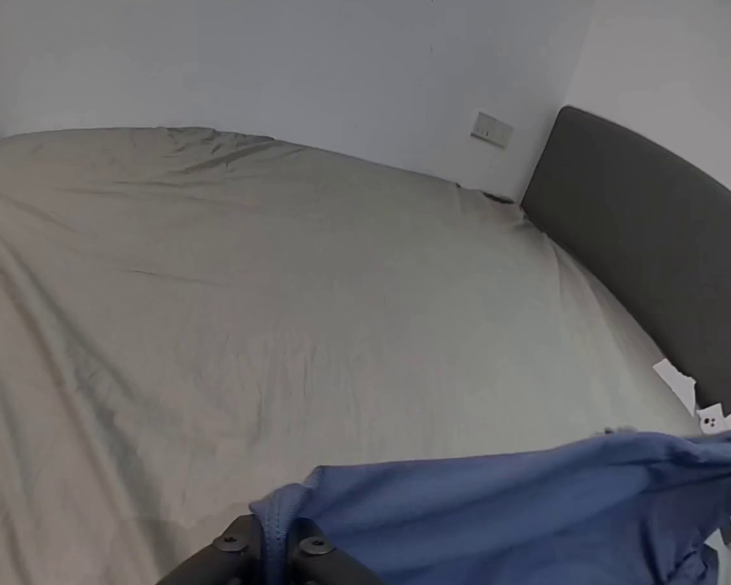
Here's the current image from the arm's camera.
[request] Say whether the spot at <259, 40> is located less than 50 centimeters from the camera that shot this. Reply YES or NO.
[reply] NO.
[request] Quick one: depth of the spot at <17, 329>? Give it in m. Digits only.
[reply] 0.255
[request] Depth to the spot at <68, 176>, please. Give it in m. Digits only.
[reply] 0.577
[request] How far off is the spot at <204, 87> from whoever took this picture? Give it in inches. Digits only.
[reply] 38.2
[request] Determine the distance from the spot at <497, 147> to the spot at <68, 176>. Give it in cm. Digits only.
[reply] 141.2
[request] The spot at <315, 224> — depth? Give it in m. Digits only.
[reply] 0.649
